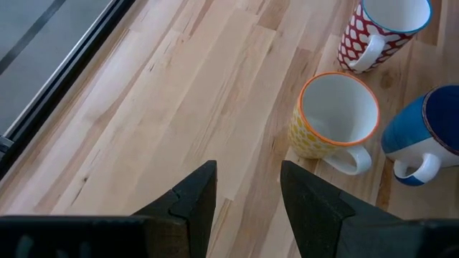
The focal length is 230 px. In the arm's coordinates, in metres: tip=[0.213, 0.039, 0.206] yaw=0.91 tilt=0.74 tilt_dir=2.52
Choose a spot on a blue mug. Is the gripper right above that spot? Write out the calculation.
Blue mug: at (423, 132)
Spot straight below the gripper: (244, 208)
Error right in the image ≈ 0.193 m
Error up in the image ≈ 0.069 m
Image right, in the arm's axes = (cos(yaw), sin(yaw)) = (cos(0.91), sin(0.91)) = (0.614, 0.790)
Image up, in the arm's axes = (-sin(yaw), cos(yaw)) = (-0.790, 0.614)
Move = error right · image right + error up · image up = 0.193 · (0.614, 0.790) + 0.069 · (-0.790, 0.614) = (0.064, 0.195) m
Goal = tip + move = (0.213, 0.039) + (0.064, 0.195) = (0.277, 0.234) m
Length of the move = √(0.064² + 0.195²) = 0.205 m
Lined up (within 0.02 m)? 0.205 ≥ 0.02, so no
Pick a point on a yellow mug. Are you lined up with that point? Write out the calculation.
Yellow mug: at (335, 114)
Spot straight below the gripper: (244, 208)
Error right in the image ≈ 0.123 m
Error up in the image ≈ 0.115 m
Image right, in the arm's axes = (cos(yaw), sin(yaw)) = (cos(0.91), sin(0.91)) = (0.614, 0.790)
Image up, in the arm's axes = (-sin(yaw), cos(yaw)) = (-0.790, 0.614)
Move = error right · image right + error up · image up = 0.123 · (0.614, 0.790) + 0.115 · (-0.790, 0.614) = (-0.015, 0.168) m
Goal = tip + move = (0.213, 0.039) + (-0.015, 0.168) = (0.198, 0.207) m
Length of the move = √((-0.015)² + 0.168²) = 0.169 m
Lined up (within 0.02 m)? 0.169 ≥ 0.02, so no
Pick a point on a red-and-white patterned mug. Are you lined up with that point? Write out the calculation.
Red-and-white patterned mug: at (379, 30)
Spot straight below the gripper: (244, 208)
Error right in the image ≈ 0.166 m
Error up in the image ≈ 0.197 m
Image right, in the arm's axes = (cos(yaw), sin(yaw)) = (cos(0.91), sin(0.91)) = (0.614, 0.790)
Image up, in the arm's axes = (-sin(yaw), cos(yaw)) = (-0.790, 0.614)
Move = error right · image right + error up · image up = 0.166 · (0.614, 0.790) + 0.197 · (-0.790, 0.614) = (-0.054, 0.252) m
Goal = tip + move = (0.213, 0.039) + (-0.054, 0.252) = (0.159, 0.291) m
Length of the move = √((-0.054)² + 0.252²) = 0.258 m
Lined up (within 0.02 m)? 0.258 ≥ 0.02, so no
